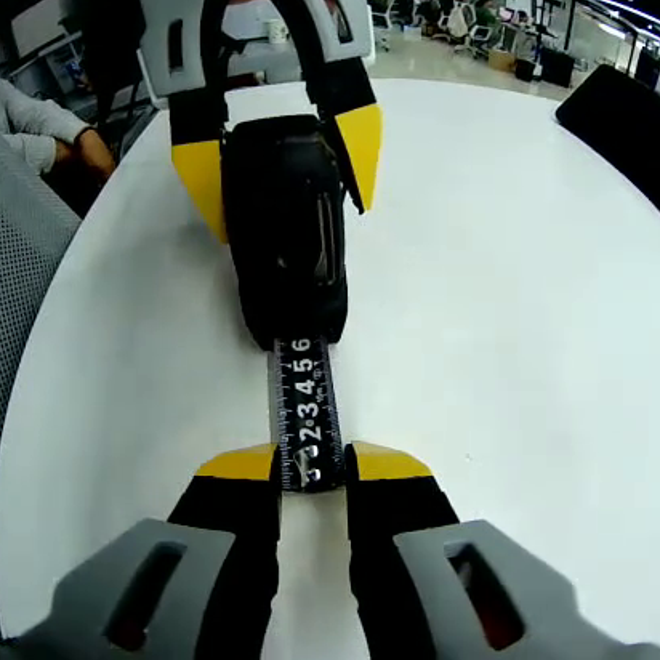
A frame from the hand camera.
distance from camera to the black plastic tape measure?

roughly 0.127 metres

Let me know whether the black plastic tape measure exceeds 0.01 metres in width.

yes

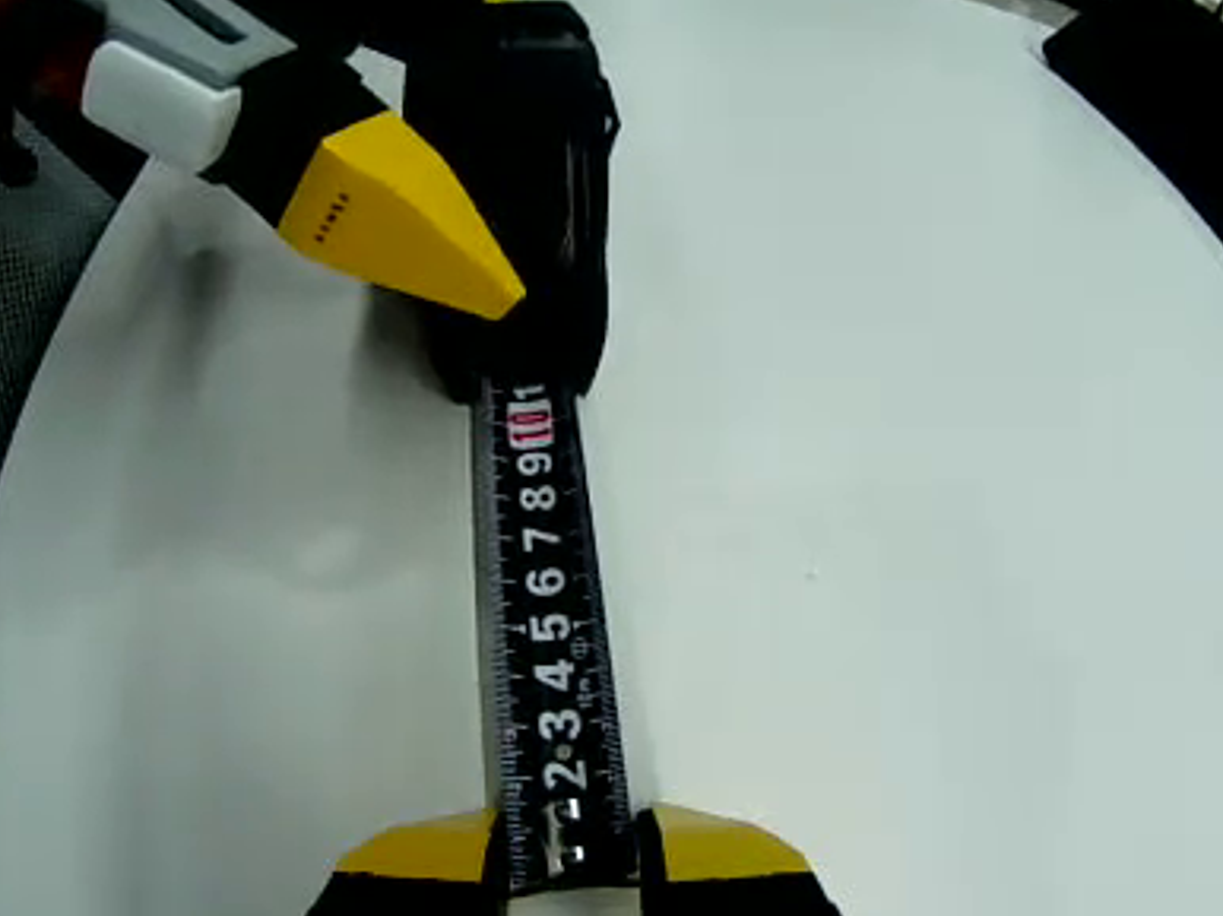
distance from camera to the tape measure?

roughly 0.124 metres

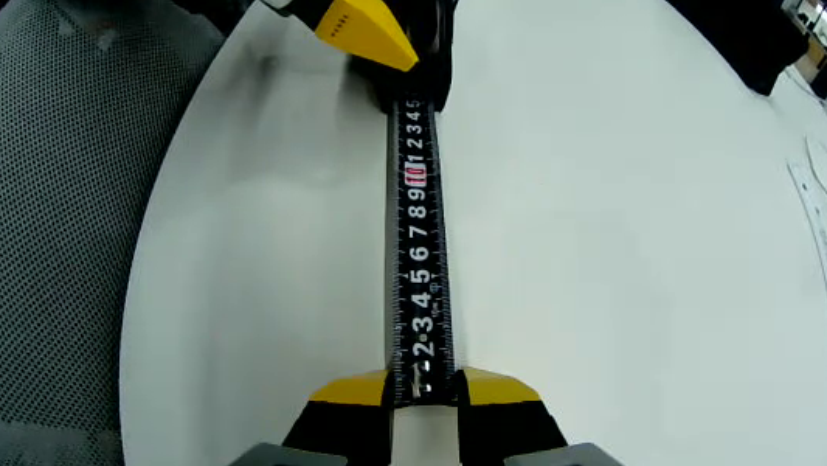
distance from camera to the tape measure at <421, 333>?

roughly 0.119 metres

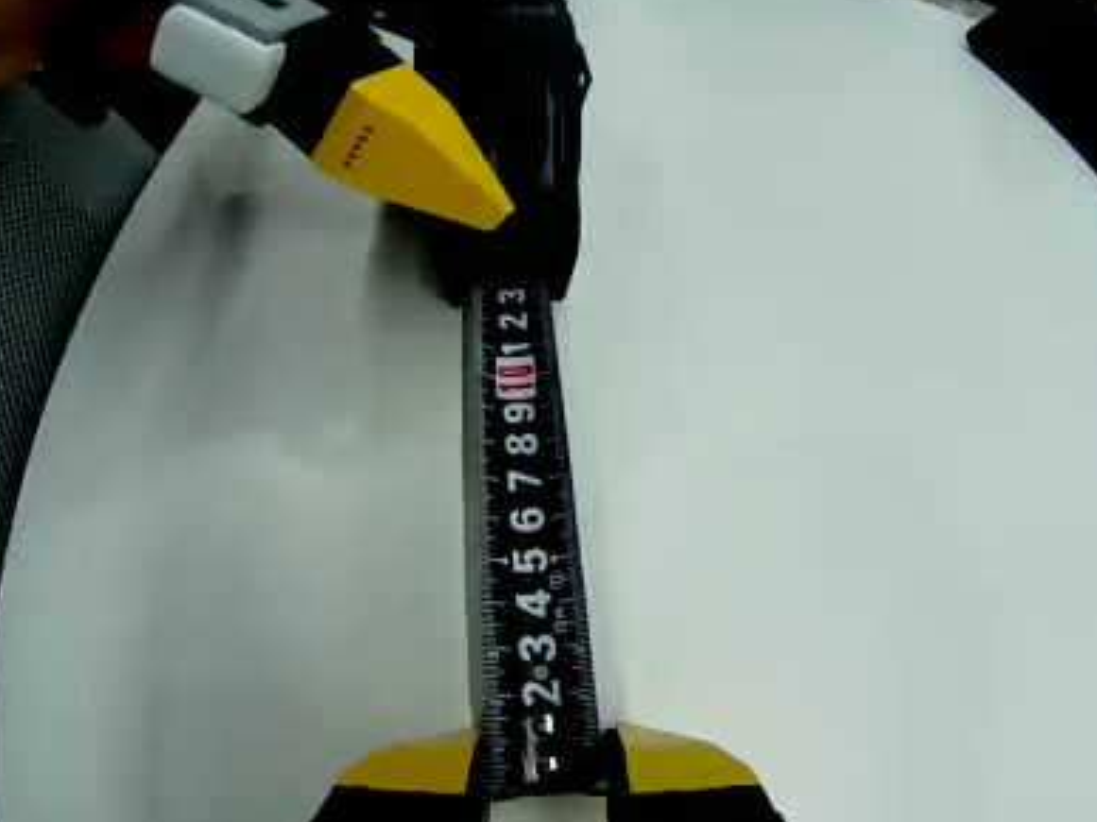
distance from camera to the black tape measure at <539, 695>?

roughly 0.116 metres

